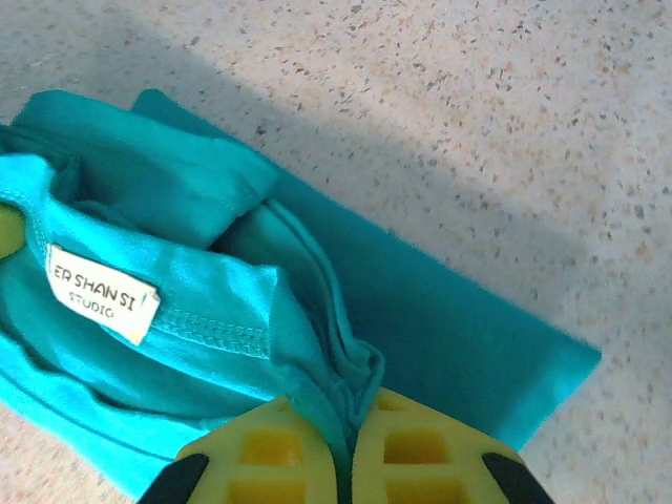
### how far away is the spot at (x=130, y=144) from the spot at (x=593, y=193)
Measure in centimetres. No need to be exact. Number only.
18

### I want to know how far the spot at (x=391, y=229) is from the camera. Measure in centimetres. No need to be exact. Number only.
18

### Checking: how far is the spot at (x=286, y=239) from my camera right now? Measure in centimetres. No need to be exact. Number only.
11

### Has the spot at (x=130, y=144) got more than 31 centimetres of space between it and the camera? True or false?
false

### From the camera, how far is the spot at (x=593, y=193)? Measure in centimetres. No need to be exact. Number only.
17

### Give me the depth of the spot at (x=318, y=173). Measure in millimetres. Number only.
190

